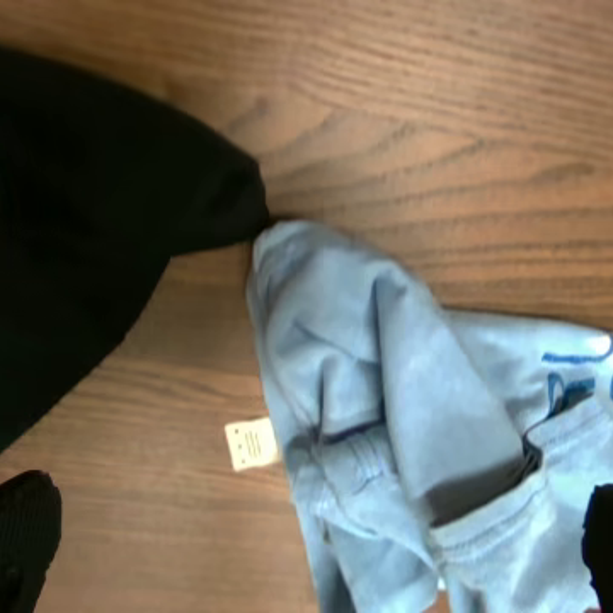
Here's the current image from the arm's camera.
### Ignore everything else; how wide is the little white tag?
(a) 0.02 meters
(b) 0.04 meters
(a)

